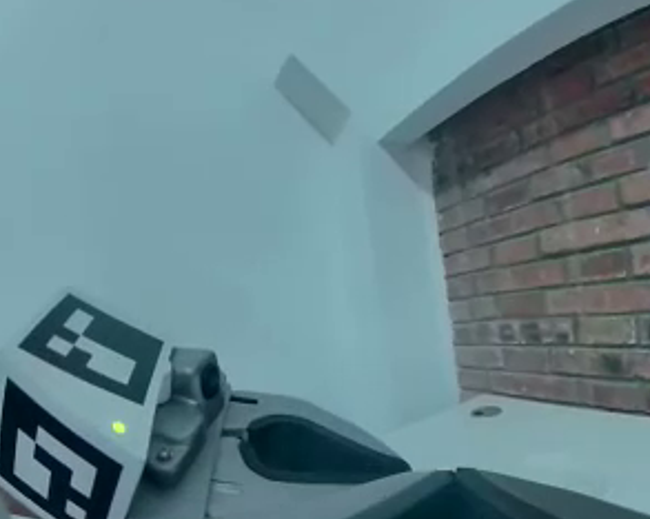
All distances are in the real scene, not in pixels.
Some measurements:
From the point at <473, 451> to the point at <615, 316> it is 34 centimetres.
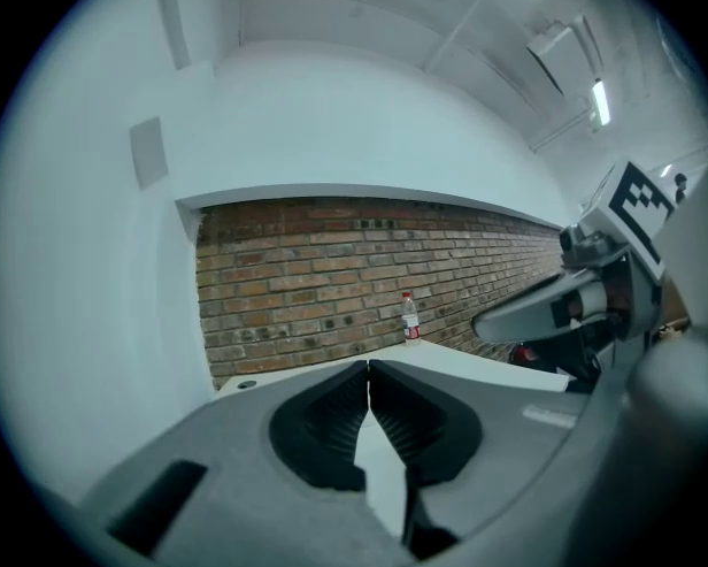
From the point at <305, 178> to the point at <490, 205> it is 107 centimetres.
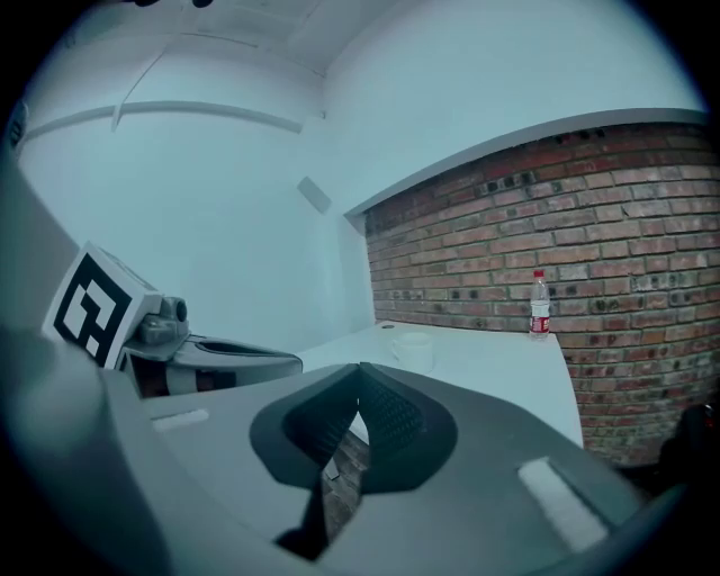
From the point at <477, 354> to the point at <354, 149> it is 112 centimetres.
